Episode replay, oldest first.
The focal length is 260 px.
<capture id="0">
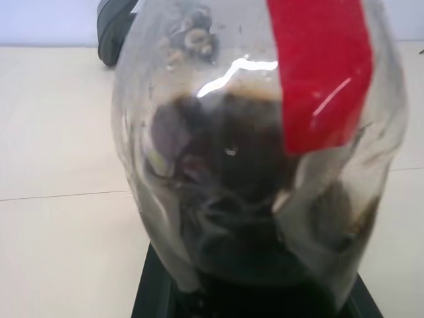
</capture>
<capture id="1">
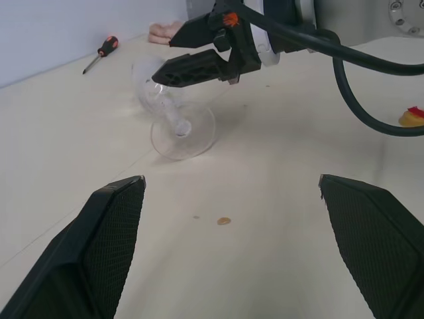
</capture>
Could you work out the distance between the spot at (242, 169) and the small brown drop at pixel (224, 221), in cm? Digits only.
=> 6.5
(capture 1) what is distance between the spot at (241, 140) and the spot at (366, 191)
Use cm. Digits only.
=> 22.6
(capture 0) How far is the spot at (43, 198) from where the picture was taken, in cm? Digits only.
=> 17.6
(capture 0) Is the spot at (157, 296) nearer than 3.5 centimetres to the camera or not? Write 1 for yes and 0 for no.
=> 0
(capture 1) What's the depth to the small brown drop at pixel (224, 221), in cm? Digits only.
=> 21.5
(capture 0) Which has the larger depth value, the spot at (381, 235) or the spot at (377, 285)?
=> spot at (381, 235)
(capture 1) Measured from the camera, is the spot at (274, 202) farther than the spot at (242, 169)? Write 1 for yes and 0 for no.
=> 0
